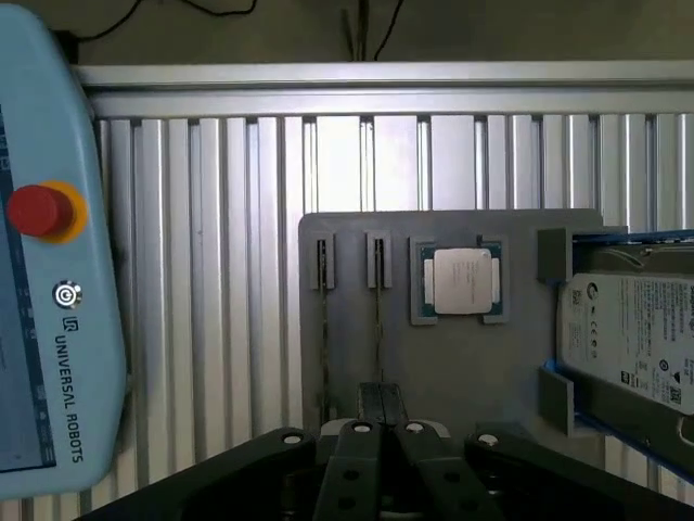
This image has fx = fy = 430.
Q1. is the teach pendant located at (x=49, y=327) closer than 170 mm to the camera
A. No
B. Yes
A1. A

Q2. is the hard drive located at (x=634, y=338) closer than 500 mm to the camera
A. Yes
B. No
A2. A

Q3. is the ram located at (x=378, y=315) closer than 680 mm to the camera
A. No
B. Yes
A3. B

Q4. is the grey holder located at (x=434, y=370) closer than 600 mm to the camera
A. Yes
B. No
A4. A

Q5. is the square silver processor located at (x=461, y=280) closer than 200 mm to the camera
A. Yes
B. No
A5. B

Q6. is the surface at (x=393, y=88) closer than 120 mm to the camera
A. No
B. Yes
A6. A

